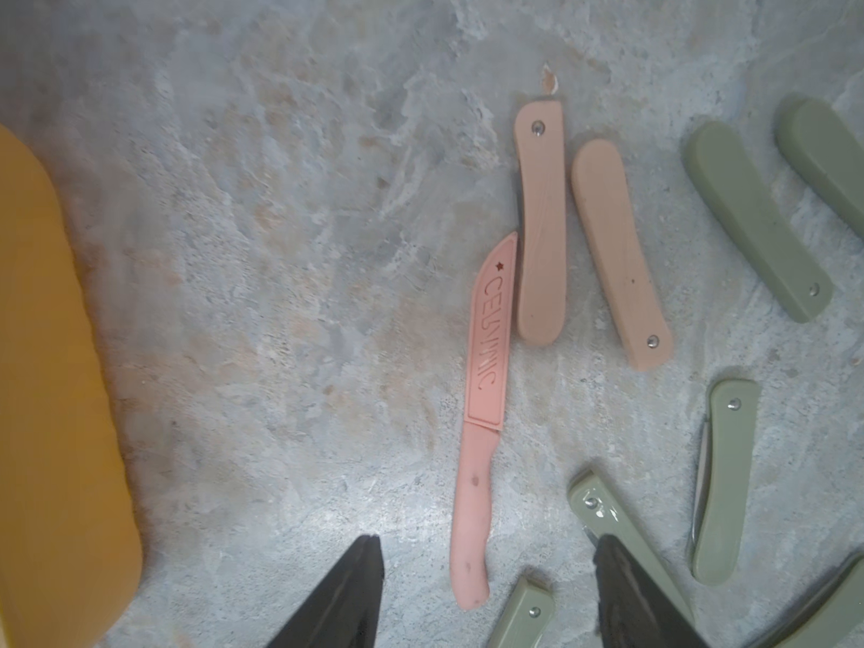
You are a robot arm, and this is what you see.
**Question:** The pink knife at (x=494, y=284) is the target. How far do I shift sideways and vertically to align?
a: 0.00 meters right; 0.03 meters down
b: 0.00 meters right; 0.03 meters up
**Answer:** b

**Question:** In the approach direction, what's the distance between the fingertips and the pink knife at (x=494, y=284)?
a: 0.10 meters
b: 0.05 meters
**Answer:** a

